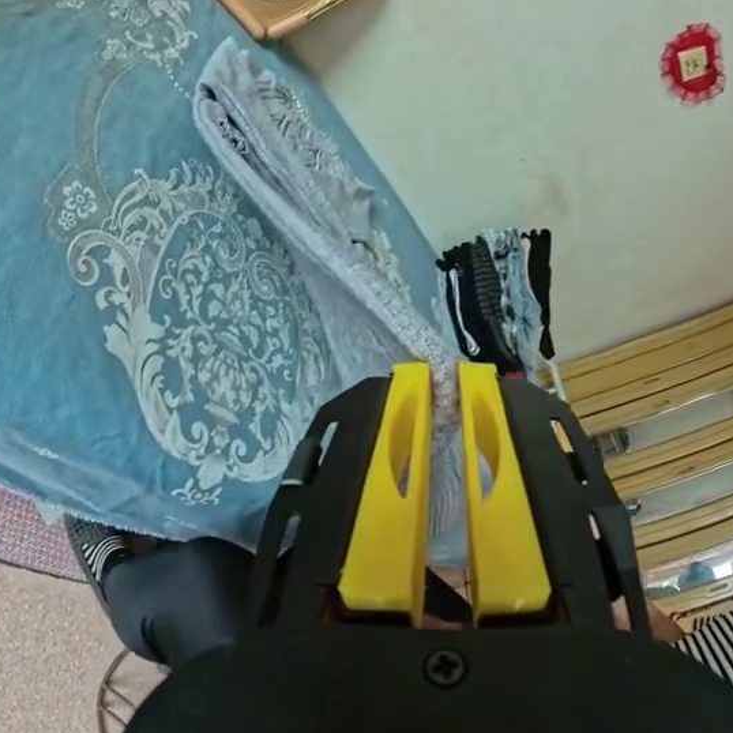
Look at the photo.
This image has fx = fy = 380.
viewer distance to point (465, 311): 1.39 meters
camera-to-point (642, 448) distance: 1.87 meters
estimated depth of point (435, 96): 1.07 meters
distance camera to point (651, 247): 1.51 meters
